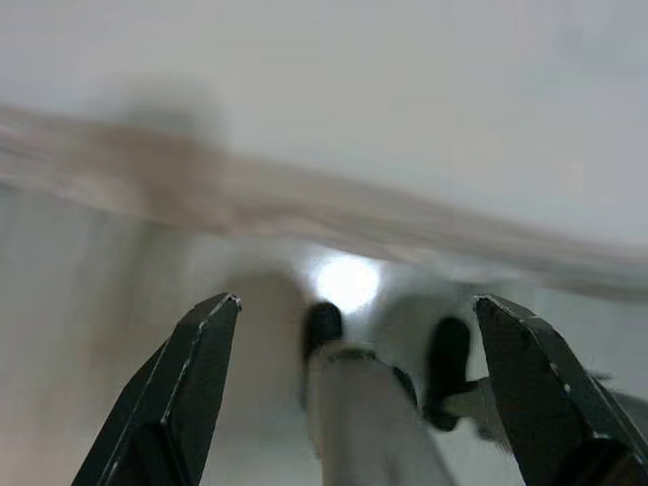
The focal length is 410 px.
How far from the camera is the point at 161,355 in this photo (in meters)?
0.077

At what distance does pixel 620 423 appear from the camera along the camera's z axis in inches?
2.68

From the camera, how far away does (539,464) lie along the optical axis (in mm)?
81

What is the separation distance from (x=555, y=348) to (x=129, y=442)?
7.9 centimetres

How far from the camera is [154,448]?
0.069 meters

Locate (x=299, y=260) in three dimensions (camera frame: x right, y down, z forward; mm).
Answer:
(-43, 29, 647)

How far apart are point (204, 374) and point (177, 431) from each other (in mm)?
14

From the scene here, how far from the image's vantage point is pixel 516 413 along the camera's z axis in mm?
89

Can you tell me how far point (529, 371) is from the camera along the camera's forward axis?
84mm

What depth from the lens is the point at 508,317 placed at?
0.095 meters

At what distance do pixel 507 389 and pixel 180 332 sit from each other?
0.073 meters

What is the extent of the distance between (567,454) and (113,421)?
0.076 metres

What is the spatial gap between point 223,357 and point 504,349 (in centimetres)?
6.7

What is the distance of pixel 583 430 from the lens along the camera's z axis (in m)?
0.066

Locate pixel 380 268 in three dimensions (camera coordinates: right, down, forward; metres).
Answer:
(0.085, 0.043, 0.662)

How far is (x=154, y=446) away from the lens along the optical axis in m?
0.069

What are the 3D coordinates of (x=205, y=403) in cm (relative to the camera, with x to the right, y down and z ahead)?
(-2.5, 3.3, 8.5)
